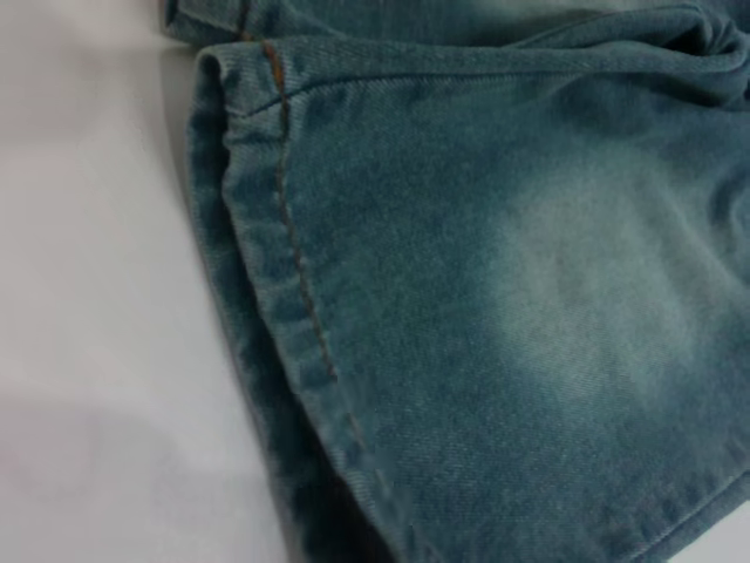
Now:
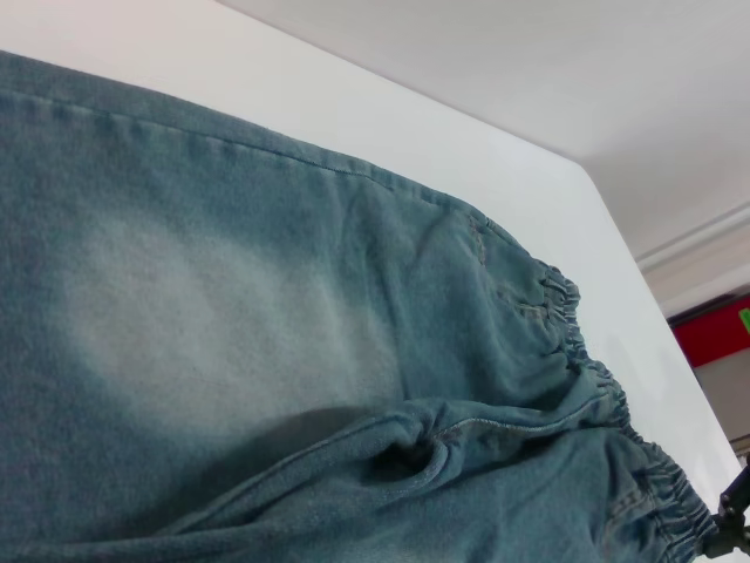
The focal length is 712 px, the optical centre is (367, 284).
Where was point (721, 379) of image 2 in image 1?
out of view
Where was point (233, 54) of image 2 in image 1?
out of view
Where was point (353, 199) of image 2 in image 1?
out of view
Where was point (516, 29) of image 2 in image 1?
out of view
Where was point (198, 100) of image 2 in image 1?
out of view
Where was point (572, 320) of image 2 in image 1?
out of view
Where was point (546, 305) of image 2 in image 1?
out of view
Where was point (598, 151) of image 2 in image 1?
out of view
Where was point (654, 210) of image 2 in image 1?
out of view
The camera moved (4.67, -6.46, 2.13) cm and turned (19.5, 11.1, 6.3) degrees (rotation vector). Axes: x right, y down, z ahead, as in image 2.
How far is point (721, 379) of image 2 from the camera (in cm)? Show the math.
Match in image 1: out of view, so can't triangulate
Estimated depth: about 219.9 cm
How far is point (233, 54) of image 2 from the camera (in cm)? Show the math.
Match in image 1: out of view, so can't triangulate
Estimated depth: about 39.6 cm
